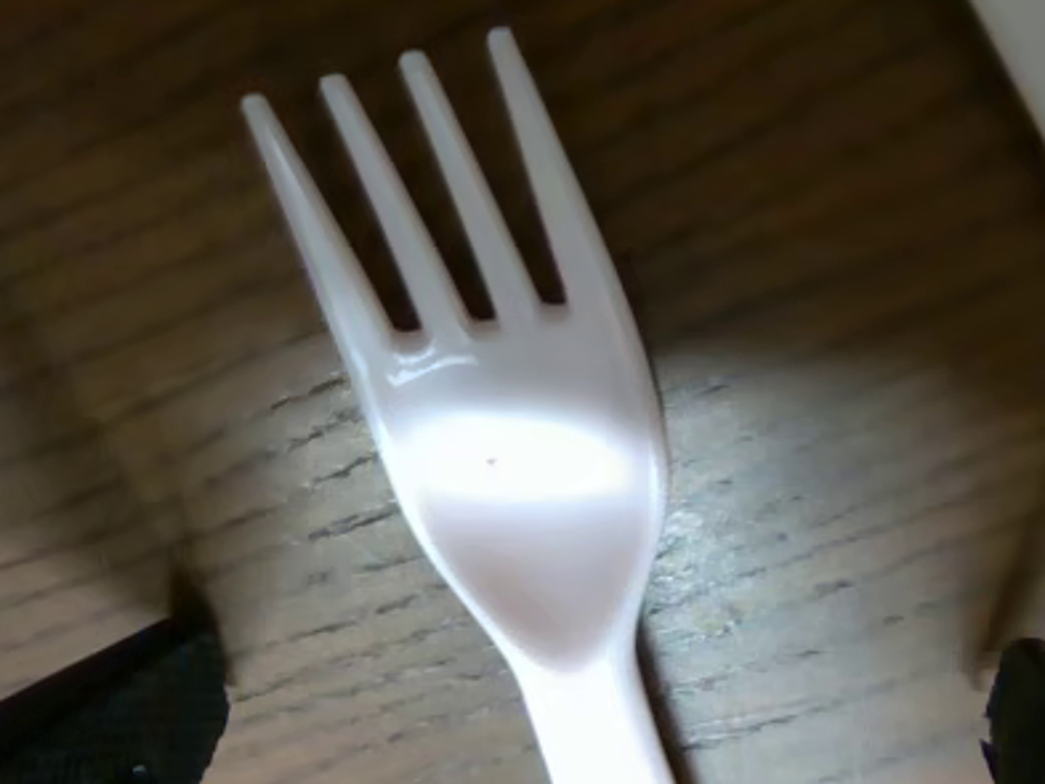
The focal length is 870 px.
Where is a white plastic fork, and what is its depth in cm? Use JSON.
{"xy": [509, 399], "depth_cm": 7.6}
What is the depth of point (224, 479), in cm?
8.3
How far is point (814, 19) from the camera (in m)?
0.063
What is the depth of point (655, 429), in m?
0.079
